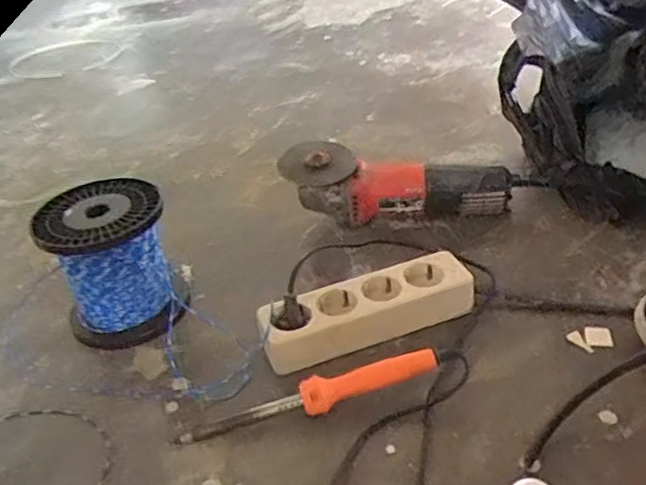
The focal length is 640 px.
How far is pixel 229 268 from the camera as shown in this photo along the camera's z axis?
731 mm

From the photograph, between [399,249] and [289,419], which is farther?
[399,249]

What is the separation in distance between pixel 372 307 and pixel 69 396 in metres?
0.282

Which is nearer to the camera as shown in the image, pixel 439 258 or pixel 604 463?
pixel 604 463

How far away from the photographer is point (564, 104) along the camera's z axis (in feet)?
2.579

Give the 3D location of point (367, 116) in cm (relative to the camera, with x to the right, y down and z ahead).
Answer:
(7.1, -20.2, 102.7)

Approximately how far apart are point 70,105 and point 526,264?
956 millimetres

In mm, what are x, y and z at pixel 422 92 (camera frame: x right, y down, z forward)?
(174, -262, 1119)

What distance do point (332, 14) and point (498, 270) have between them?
3.714ft

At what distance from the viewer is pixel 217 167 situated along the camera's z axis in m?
0.936

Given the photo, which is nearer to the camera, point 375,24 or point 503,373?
point 503,373

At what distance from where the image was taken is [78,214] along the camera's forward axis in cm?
61.4

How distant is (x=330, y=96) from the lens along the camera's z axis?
44.03 inches

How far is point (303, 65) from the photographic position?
128.9 cm

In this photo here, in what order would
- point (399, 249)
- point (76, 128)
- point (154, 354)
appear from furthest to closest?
point (76, 128) → point (399, 249) → point (154, 354)

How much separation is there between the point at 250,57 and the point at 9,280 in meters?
0.771

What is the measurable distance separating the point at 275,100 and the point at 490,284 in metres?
0.607

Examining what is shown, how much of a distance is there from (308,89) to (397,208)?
1.595 feet

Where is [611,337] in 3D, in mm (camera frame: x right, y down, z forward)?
(258, 85, 571)

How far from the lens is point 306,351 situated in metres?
0.571

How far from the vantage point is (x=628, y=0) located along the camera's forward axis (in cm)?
73.9

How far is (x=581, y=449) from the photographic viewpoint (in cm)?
48.1

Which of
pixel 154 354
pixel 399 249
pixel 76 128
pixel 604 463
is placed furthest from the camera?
pixel 76 128
